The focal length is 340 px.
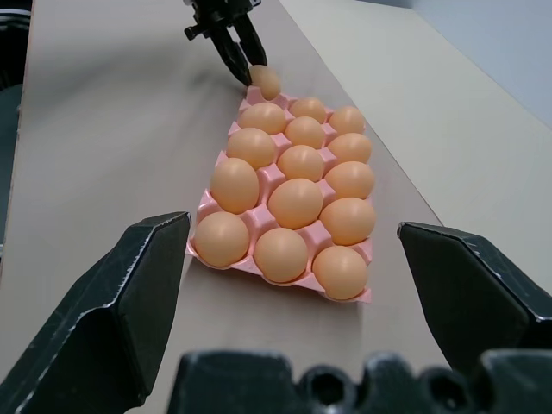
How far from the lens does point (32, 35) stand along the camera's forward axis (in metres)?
0.401

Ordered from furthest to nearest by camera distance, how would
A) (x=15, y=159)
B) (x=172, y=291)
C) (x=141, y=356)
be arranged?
(x=15, y=159) > (x=172, y=291) > (x=141, y=356)

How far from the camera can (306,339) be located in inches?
9.17

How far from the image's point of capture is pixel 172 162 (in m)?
0.319

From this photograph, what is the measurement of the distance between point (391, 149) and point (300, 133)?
156 millimetres

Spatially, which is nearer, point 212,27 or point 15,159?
point 15,159

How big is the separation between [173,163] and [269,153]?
93 millimetres

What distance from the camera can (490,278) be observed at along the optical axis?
0.216 feet

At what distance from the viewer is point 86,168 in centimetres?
28.9

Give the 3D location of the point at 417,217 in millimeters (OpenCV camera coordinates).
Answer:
(147, 13, 349)

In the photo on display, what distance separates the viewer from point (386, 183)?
0.375 meters

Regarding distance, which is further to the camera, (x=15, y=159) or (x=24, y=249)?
(x=15, y=159)

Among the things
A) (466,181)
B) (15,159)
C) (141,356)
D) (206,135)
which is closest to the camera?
(141,356)

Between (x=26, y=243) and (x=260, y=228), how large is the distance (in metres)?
0.162

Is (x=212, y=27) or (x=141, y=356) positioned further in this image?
(x=212, y=27)

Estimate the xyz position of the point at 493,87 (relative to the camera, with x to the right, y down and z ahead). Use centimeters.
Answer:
(42.6, -22.7, 65.8)

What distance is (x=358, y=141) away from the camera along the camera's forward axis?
331 millimetres

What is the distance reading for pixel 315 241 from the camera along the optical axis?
0.255 m

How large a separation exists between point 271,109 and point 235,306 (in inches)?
7.38

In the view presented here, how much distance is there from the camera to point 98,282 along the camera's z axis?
0.062 metres

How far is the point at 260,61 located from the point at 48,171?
257mm

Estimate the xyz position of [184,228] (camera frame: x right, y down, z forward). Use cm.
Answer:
(-2.5, 0.7, 9.8)

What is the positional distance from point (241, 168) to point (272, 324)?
117 millimetres
